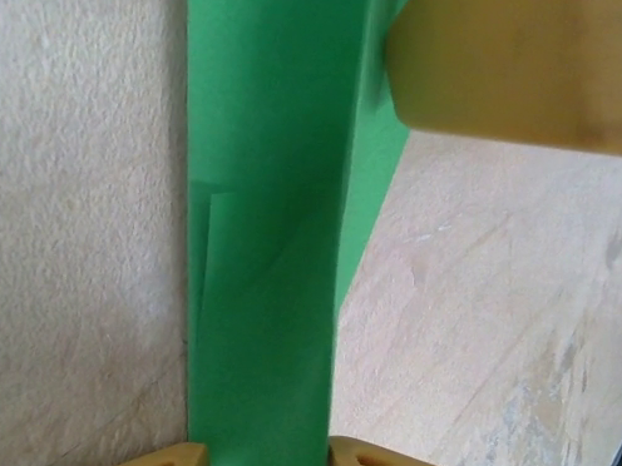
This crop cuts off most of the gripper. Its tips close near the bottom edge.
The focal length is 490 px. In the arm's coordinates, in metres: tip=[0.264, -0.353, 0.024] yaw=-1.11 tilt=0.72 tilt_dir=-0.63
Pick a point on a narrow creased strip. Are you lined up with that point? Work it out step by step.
Narrow creased strip: pixel (268, 297)
Where the gripper would land if lowered vertically: (261, 459)
Error right in the picture ~ -0.001 m
Error up in the picture ~ 0.033 m
Picture right, in the arm's axes = (cos(yaw), sin(yaw)) = (cos(-1.11), sin(-1.11)) = (0.445, -0.896)
Picture up, in the arm's axes = (-sin(yaw), cos(yaw)) = (0.896, 0.445)
Move = error right * picture right + error up * picture up = -0.001 * (0.445, -0.896) + 0.033 * (0.896, 0.445) = (0.029, 0.016) m
Goal = tip + move = (0.264, -0.353) + (0.029, 0.016) = (0.293, -0.337) m
Distance to move = sqrt(0.029**2 + 0.016**2) = 0.033 m
Lined up (within 0.02 m)? 0.033 >= 0.02, so no
